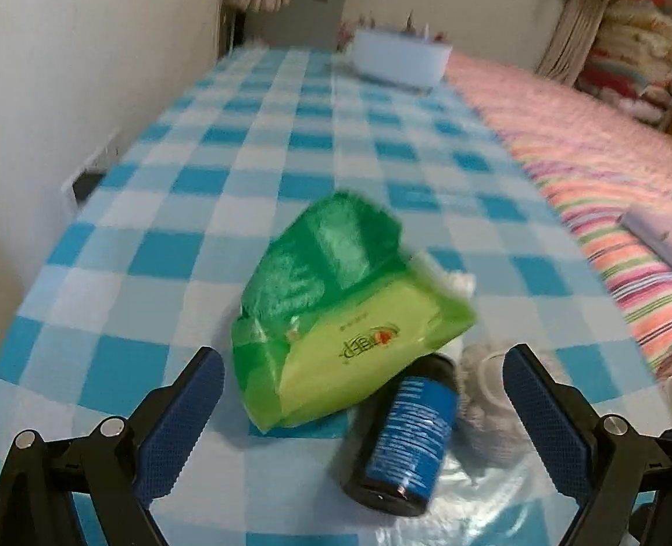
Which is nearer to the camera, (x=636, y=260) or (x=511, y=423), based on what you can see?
(x=511, y=423)

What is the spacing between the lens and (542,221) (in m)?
0.38

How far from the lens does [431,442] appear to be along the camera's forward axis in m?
0.15

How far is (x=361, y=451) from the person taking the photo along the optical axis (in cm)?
15.7

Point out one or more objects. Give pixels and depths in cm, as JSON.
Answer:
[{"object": "green wipes packet", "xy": [337, 304], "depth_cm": 19.0}, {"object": "white lacy ball", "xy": [488, 414], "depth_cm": 17.1}, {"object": "blue label", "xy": [407, 438], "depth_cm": 15.0}, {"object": "blue checked table", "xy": [302, 153], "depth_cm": 41.2}, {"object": "grey flat package", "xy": [657, 237], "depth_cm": 34.6}, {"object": "white bowl", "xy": [398, 57], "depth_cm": 60.1}]

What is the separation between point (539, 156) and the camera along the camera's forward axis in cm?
54.2

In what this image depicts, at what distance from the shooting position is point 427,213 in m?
0.35

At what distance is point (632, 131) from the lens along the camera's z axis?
1051 millimetres

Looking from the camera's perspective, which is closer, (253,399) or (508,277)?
(253,399)

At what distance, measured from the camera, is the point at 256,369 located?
0.16m

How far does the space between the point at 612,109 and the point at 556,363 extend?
6.391 ft

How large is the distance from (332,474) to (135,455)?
0.14 m

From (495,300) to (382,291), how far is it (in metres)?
0.14

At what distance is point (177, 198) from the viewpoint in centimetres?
32.2

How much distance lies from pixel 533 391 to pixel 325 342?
10.7 cm

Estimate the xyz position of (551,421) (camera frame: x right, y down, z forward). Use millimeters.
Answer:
(54, 39, 73)

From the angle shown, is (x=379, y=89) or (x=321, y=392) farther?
(x=379, y=89)

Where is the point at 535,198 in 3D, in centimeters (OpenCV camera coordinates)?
(26.5, -9.8, 41.7)
